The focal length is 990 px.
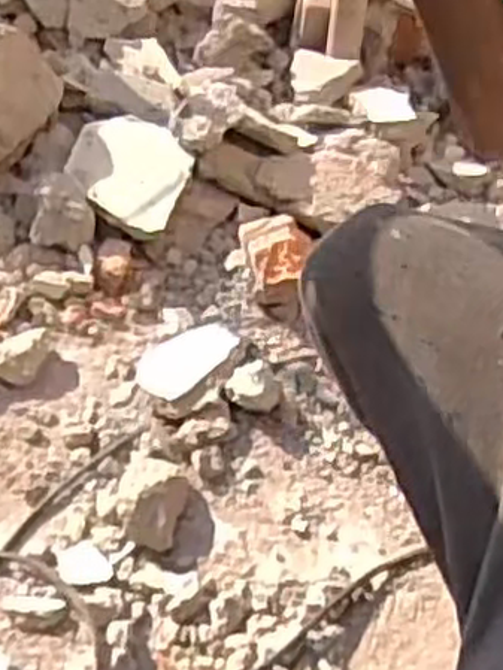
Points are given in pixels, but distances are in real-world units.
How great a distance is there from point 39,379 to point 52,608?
0.22m

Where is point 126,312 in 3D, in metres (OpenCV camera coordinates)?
(-0.127, -0.025, 1.029)

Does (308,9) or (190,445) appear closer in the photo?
(190,445)

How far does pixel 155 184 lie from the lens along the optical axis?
106.0cm

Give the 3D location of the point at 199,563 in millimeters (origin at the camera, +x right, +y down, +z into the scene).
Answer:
(-41, 183, 866)

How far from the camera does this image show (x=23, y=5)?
46.73 inches

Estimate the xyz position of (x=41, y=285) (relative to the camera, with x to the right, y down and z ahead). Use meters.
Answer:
(-0.211, -0.052, 1.021)

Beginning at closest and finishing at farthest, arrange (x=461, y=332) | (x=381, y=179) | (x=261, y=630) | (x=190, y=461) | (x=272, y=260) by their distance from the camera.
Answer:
1. (x=461, y=332)
2. (x=261, y=630)
3. (x=190, y=461)
4. (x=272, y=260)
5. (x=381, y=179)

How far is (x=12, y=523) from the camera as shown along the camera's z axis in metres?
0.89

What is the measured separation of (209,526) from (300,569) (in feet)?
0.28

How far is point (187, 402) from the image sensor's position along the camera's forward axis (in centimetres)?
93.1

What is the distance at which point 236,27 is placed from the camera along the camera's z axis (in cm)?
120.0

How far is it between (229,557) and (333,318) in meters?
0.33

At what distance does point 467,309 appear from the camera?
1.867 ft

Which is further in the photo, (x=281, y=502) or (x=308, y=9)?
(x=308, y=9)

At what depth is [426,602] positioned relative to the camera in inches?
33.53

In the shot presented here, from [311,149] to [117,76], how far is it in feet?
0.83

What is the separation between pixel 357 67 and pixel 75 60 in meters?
0.34

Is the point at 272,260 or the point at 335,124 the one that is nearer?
the point at 272,260

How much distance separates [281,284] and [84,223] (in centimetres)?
21.3

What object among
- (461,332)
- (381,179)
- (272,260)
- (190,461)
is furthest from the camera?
(381,179)

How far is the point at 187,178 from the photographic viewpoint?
3.512 feet

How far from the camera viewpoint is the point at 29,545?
2.867ft
